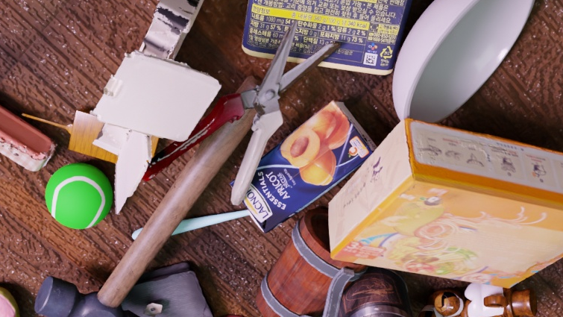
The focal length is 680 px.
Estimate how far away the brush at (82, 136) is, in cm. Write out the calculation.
Edge pixels: (23, 113), (152, 156)
True size parallel to the image plane ≈ 13.2 cm
Apparent size = √((152 - 23)² + (156 - 113)²) = 136 px
Distance = focal length · true size / apparent size = 680 · 13.2 / 136 = 66.0 cm
